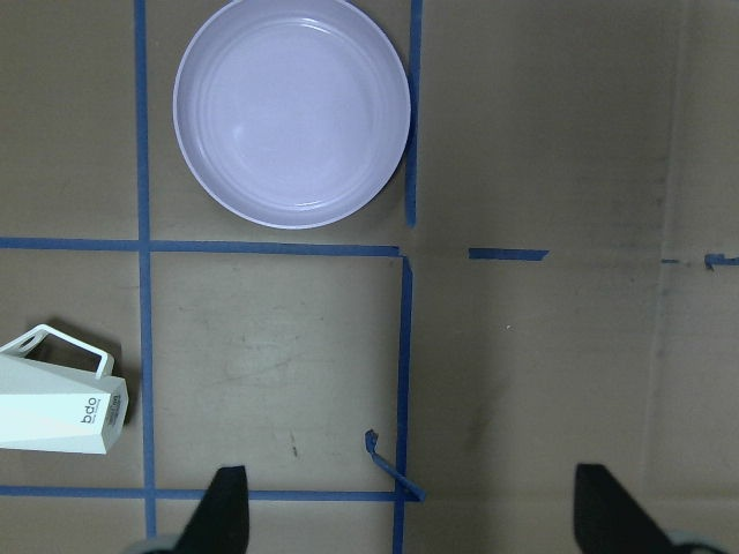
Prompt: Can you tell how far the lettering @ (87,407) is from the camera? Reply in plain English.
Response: Around 42.5 centimetres.

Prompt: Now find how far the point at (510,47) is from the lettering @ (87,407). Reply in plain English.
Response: About 45.7 centimetres apart.

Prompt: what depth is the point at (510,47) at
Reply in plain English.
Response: Its depth is about 45.4 centimetres.

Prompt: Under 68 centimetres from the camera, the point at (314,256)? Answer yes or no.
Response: Yes.

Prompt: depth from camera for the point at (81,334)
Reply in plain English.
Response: Looks like 47.6 centimetres.

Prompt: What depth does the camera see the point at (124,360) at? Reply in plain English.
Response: 48.0 centimetres, roughly.

